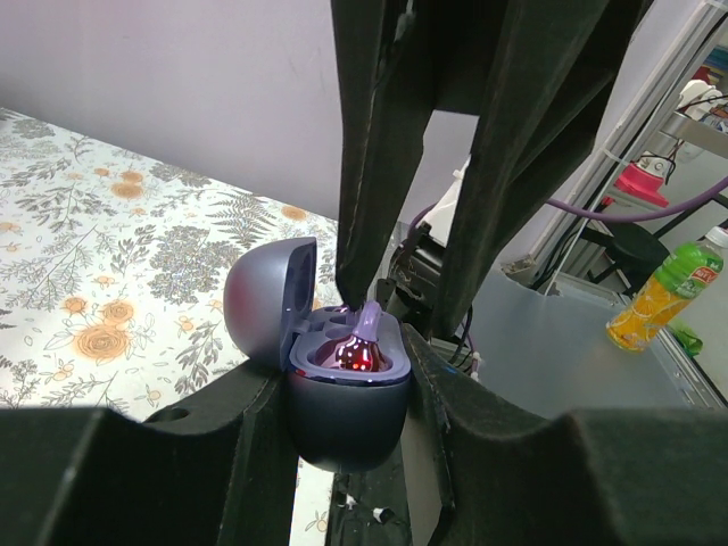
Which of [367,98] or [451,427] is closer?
[451,427]

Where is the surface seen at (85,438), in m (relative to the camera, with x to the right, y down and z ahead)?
(-0.020, 0.012, 0.033)

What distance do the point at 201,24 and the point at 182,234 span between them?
12.25 inches

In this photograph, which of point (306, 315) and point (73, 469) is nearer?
point (73, 469)

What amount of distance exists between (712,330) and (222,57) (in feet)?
8.324

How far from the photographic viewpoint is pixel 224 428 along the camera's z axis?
2.43 inches

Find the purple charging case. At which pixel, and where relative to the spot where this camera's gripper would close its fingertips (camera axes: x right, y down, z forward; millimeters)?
(342, 422), offset (-1, 11, -61)

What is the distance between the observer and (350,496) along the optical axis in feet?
1.227

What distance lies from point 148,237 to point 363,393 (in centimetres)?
53.1

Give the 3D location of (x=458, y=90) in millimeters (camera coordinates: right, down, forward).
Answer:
(33, -60, 143)

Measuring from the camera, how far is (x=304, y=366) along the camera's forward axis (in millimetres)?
96

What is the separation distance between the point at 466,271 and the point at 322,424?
0.150ft

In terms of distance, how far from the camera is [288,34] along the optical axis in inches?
24.78

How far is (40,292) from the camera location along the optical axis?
16.92 inches

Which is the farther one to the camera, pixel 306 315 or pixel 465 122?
pixel 465 122

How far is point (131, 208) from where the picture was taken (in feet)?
1.912

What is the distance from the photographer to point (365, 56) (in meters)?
0.099

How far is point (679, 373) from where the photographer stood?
0.709m
